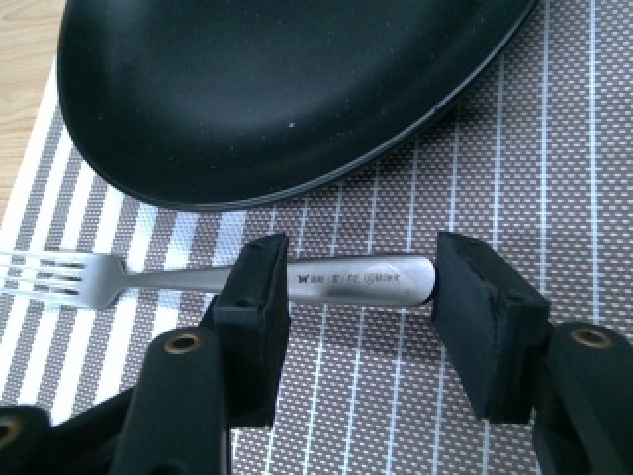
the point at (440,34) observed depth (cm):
14.0
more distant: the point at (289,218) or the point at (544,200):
point at (289,218)
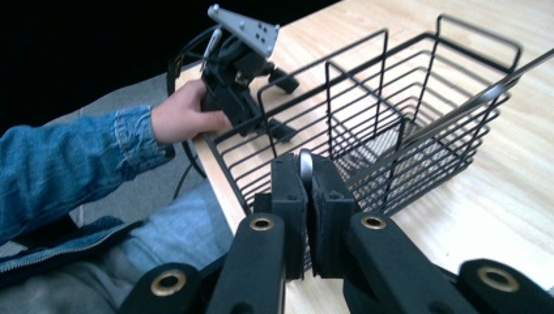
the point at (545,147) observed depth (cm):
29.1
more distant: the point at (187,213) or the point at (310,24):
point at (310,24)
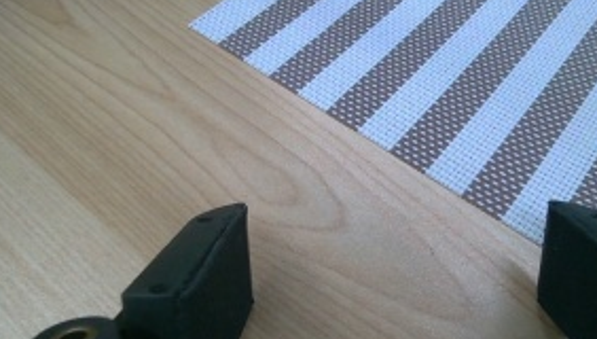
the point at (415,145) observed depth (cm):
12.7
